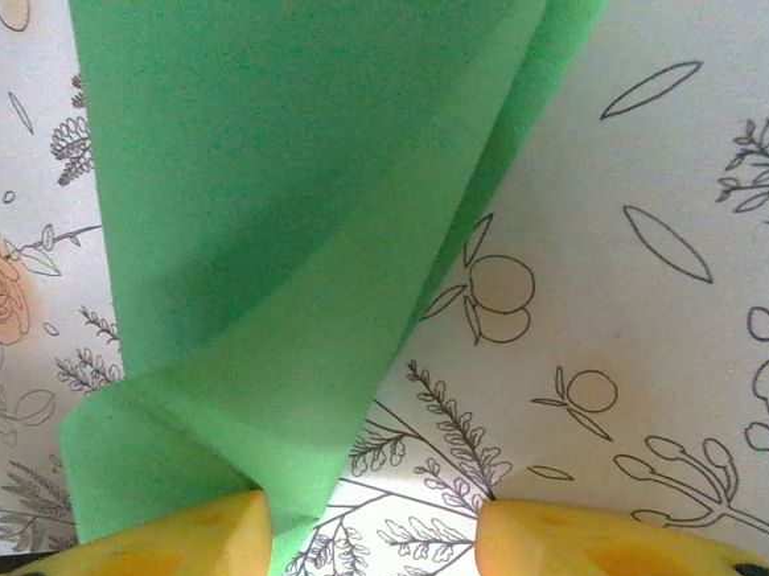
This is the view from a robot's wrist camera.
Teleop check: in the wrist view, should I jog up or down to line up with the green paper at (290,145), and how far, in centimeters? up by 6.2
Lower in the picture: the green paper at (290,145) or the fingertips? the fingertips
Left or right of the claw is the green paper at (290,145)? left
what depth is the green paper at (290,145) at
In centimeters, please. 7.5
